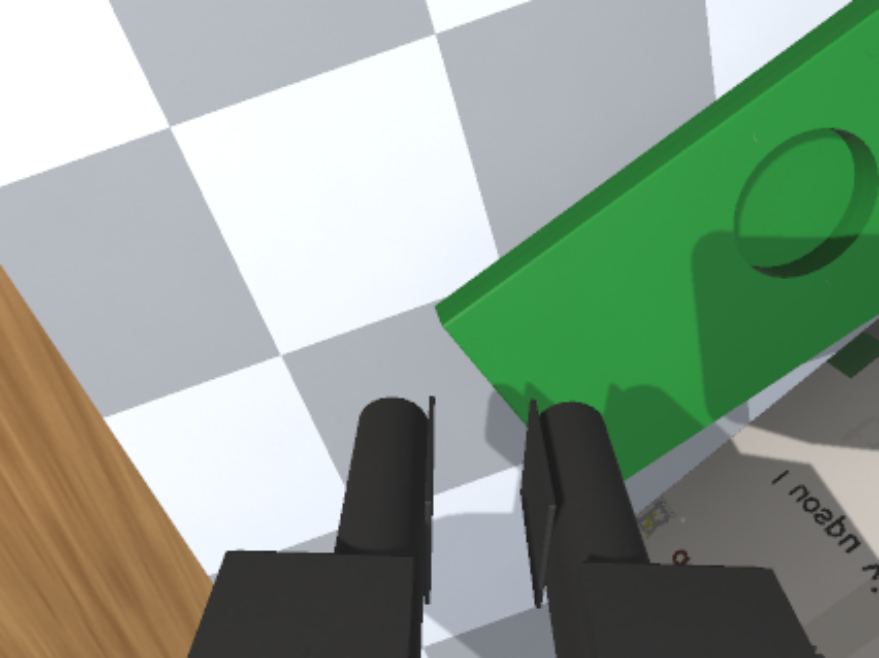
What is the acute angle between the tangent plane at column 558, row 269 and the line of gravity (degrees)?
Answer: around 90 deg
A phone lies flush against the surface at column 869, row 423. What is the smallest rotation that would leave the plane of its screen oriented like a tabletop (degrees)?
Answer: around 90 deg
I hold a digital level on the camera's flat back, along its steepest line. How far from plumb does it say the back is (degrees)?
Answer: around 61 deg
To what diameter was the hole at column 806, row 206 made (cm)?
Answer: around 3 cm
